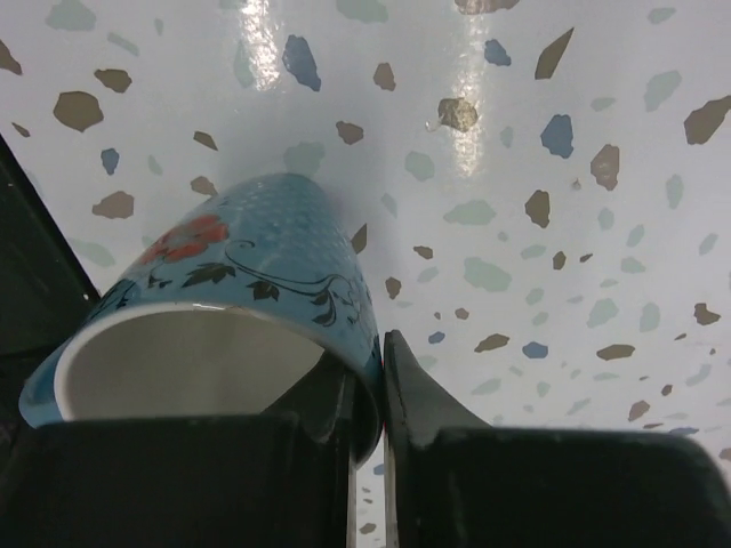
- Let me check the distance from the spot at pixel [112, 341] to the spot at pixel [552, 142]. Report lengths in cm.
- 16.8cm
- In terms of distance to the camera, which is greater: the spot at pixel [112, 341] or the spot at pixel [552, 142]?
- the spot at pixel [552, 142]
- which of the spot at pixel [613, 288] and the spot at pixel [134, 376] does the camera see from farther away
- the spot at pixel [613, 288]
